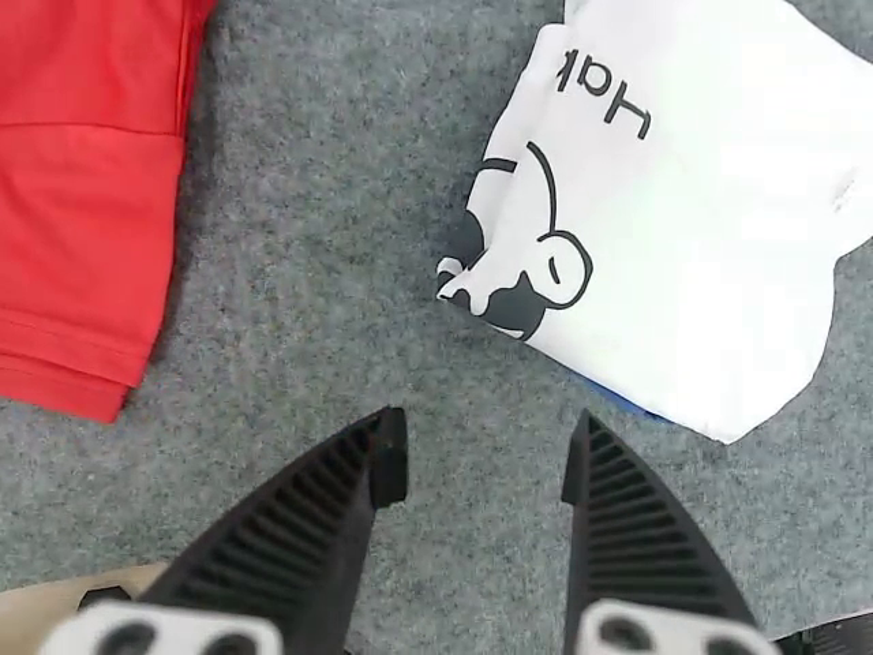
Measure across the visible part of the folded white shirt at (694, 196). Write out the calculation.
Actual size ≈ 14.0 cm
Edge pixels: (501, 113), (839, 259)
Size in pixels = sqrt((839 - 501)^2 + (259 - 113)^2) = 368 px
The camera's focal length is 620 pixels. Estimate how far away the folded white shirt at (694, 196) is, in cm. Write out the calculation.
Depth = focal length * actual size / size in pixels = 620 * 14.0 / 368 = 23.6 cm
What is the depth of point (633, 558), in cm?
8.8
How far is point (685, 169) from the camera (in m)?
0.225
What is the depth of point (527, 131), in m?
0.225
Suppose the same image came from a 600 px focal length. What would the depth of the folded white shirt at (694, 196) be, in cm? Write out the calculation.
Depth = focal length * actual size / size in pixels = 600 * 14.0 / 368 = 22.8 cm
